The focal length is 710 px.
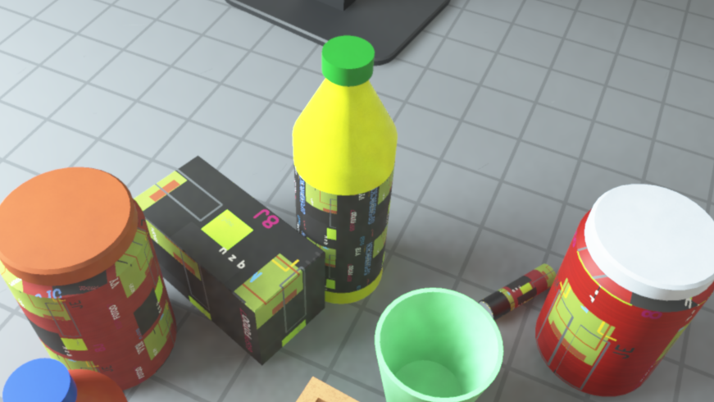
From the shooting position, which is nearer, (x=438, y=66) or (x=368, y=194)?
(x=368, y=194)

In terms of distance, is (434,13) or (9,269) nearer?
(9,269)

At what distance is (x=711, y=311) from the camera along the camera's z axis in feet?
1.829

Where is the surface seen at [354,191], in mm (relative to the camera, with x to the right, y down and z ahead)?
(-2, -6, 450)

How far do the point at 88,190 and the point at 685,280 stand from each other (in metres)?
0.350

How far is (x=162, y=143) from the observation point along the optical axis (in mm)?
652

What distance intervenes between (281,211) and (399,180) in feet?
0.358

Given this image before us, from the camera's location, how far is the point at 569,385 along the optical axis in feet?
1.659

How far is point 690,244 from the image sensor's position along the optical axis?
16.63 inches

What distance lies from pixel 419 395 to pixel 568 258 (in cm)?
13.2

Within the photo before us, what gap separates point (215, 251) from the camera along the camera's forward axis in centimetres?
48.6

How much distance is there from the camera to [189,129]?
0.665 meters

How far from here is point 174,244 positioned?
0.490 meters

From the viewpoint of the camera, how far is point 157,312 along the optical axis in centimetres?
46.9

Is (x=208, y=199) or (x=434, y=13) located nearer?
(x=208, y=199)

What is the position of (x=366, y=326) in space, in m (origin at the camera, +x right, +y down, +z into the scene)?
(0.007, 0.094, 0.538)

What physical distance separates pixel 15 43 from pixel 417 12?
0.422 metres
